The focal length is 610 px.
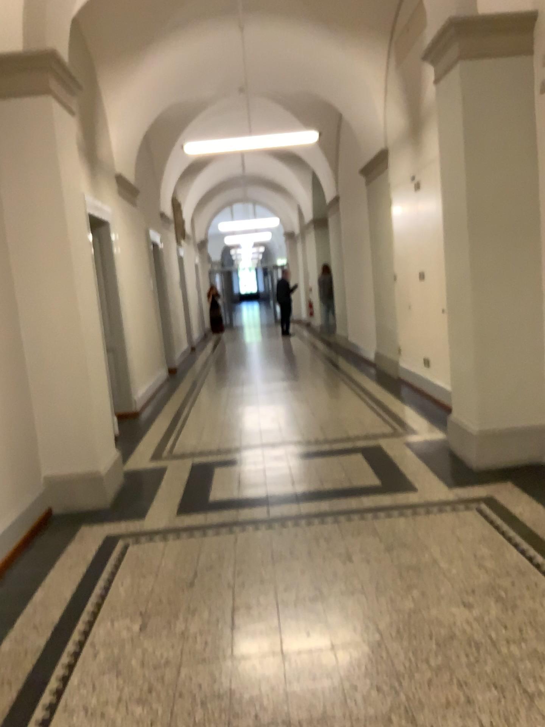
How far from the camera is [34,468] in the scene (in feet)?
13.3

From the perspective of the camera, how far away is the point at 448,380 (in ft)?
16.2

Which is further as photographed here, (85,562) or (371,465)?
(371,465)

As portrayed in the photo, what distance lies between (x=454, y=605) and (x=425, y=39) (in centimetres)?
391

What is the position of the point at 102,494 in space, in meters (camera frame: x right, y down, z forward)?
(-1.21, 0.94, 4.34)

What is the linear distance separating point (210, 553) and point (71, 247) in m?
2.20

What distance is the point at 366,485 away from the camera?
4.24 metres

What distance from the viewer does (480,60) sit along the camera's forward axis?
4.07 meters

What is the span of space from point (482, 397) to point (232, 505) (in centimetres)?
193

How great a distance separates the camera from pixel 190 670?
234 centimetres

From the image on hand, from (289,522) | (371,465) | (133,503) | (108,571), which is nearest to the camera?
(108,571)

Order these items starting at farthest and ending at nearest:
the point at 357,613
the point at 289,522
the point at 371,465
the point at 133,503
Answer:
the point at 371,465, the point at 133,503, the point at 289,522, the point at 357,613

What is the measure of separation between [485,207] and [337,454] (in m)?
2.15

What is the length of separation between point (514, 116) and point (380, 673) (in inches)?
140

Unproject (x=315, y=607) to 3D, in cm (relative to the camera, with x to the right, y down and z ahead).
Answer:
(18, 109, 270)

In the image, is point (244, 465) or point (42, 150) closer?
point (42, 150)

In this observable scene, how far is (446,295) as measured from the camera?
4.64 meters

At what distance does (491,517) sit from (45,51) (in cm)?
397

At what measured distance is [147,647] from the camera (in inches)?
98.7

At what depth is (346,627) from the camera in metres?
2.53

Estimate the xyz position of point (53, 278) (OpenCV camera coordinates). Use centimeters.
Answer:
(-146, -55, 407)

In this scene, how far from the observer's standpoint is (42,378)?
4.11m
